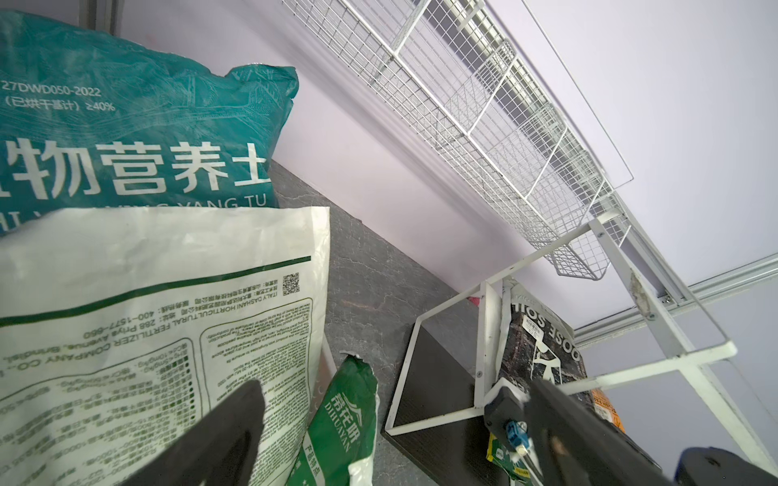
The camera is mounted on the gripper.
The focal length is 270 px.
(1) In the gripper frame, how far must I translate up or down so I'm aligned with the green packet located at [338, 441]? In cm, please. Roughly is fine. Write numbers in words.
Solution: down by fourteen centimetres
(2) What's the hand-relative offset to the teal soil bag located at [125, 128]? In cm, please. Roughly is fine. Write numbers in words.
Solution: left by fifteen centimetres; up by seven centimetres; forward by eleven centimetres
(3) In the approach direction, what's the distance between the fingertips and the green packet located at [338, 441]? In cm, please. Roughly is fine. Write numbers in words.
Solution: six centimetres
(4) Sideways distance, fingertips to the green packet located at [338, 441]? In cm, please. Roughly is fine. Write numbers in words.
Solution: left by four centimetres
